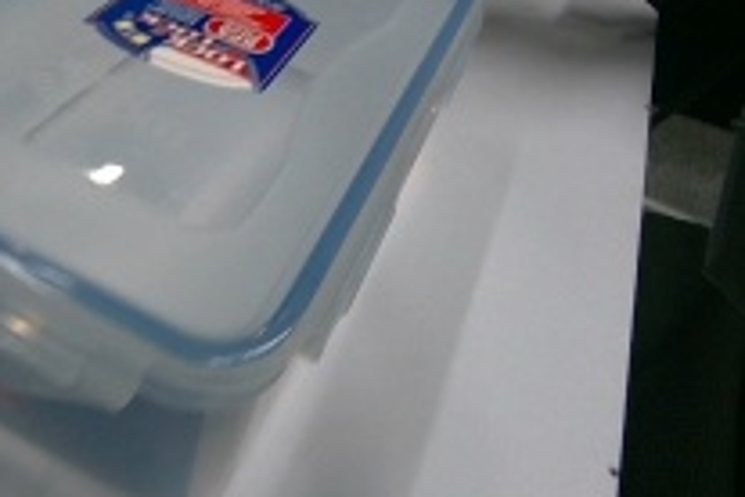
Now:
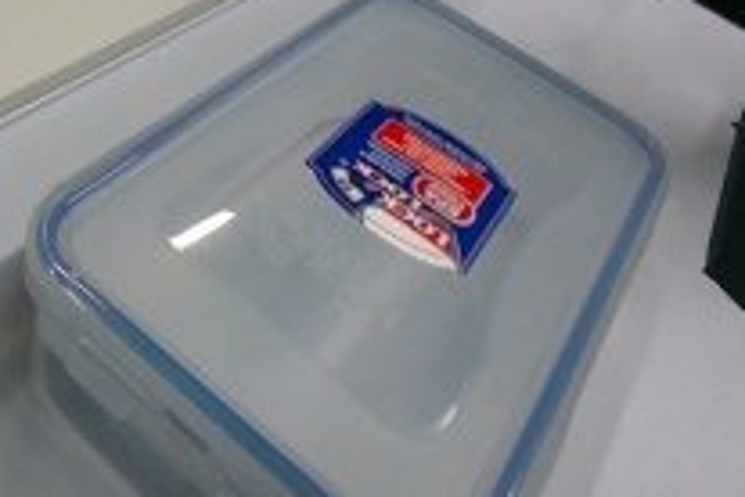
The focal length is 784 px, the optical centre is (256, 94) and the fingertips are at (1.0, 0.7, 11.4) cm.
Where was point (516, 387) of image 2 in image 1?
[326, 180]
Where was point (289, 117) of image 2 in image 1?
out of view
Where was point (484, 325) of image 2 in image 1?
[287, 132]
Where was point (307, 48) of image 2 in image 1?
out of view
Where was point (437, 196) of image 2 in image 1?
[231, 32]
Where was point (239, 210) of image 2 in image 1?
[11, 65]
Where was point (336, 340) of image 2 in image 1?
[121, 161]
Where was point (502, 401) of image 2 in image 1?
[313, 187]
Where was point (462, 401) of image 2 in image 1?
[267, 194]
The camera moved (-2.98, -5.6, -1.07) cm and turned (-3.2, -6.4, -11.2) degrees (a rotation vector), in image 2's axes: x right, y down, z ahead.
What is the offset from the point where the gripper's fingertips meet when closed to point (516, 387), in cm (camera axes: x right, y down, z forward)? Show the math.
In image 1: (326, 180)
Lens distortion: small
Without the rotation = (326, 180) rotated by (3.2, 6.4, 11.2) degrees = (400, 158)
Shift in y = 158 - 387 = -229 px
Pixels from centre = 158 - 94 = 64 px
Depth = (focal length × move down - pixels from centre × move ahead) / shift = (784 × (-5.6) - 64 × (-1.07)) / (-229) = (-4390.4 - (-68.48)) / (-229) = -4321.92 / (-229) = 18.9 cm
Right of the camera = (x - centre x) × depth / focal length = (516 - 256) × 18.9 / 784 = 6.3 cm
Down from the camera = (y - centre y) × depth / focal length = (387 - 94) × 18.9 / 784 = 7.1 cm
From the fingertips = (right, down, depth) - fingertips = (6.3, 7.1, 18.9) - (1.0, 0.7, 11.4) = (5.3, 6.4, 7.5) cm
Between the fingers? no
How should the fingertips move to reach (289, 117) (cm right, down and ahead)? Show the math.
In image 1: out of view, so can't triangulate
Depth ≈ 23.2 cm
Right of the camera = (x - centre x) × depth / focal length = (289 - 256) × 23.2 / 784 = 1.0 cm
Down from the camera = (y - centre y) × depth / focal length = (117 - 94) × 23.2 / 784 = 0.7 cm
From the fingertips = (right, down, depth) - fingertips = (1.0, 0.7, 23.2) - (1.0, 0.7, 11.4) = (0.0, 0.0, 11.8) cm
Between the fingers? no
